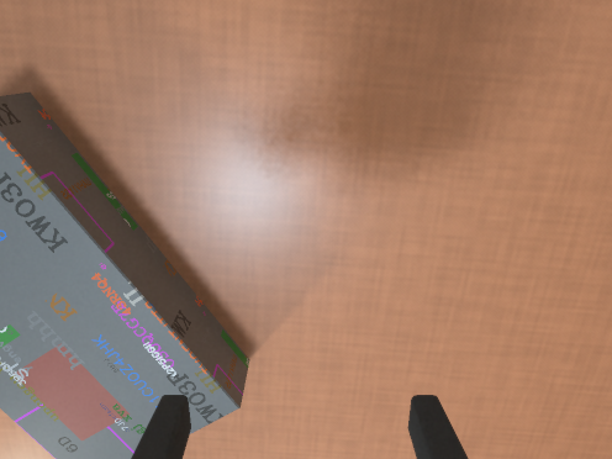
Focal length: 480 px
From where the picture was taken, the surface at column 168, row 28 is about twenty-four centimetres away.
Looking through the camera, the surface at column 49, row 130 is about twenty-five centimetres away.
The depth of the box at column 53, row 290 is twenty-four centimetres.
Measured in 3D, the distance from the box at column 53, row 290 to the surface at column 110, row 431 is nine centimetres.
